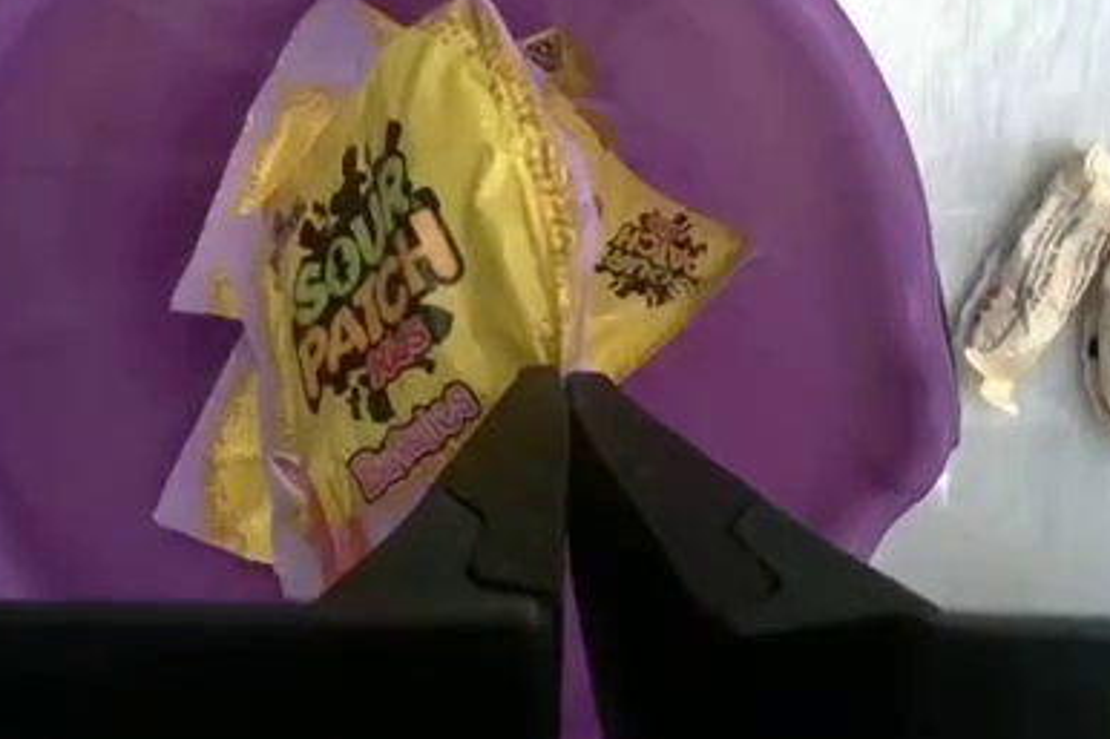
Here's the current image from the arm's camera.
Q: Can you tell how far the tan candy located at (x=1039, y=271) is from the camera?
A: 26.7 centimeters.
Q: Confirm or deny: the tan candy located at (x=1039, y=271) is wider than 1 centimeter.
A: Yep.
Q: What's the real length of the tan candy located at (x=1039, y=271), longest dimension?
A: 7.4 centimeters.
